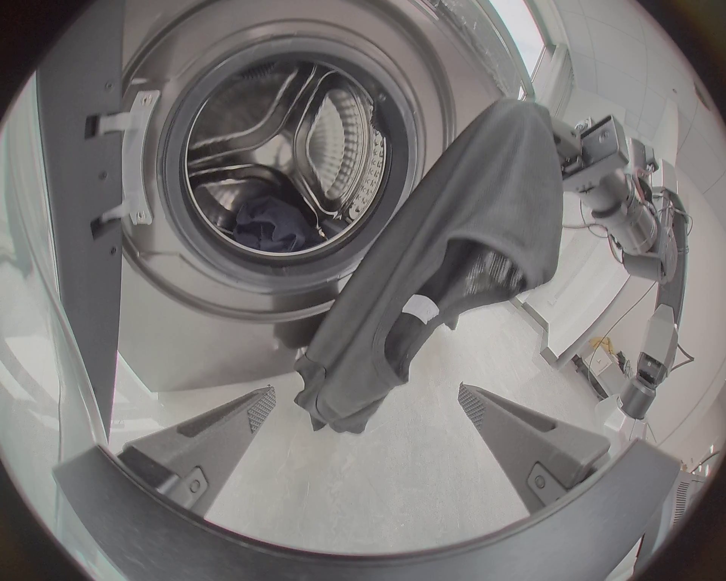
The drum at 275,227 appears at a camera distance of 35.2 centimeters.
Pixel 329,257 appears at a camera distance of 34.9 centimeters.
Pixel 277,248 appears at a camera distance of 35.2 centimeters.
Pixel 533,356 appears at a camera distance of 112.9 centimeters.
Pixel 473,318 appears at a camera distance of 118.1 centimeters.
